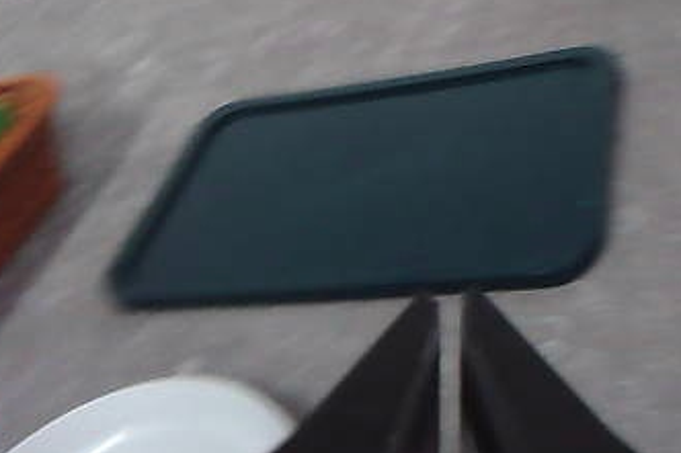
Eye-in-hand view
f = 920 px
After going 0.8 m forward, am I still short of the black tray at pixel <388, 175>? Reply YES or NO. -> NO
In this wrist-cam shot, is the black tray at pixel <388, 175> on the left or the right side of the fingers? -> left
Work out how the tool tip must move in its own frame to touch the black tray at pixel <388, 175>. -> 0.029 m to the left, then 0.137 m down, then 0.327 m forward
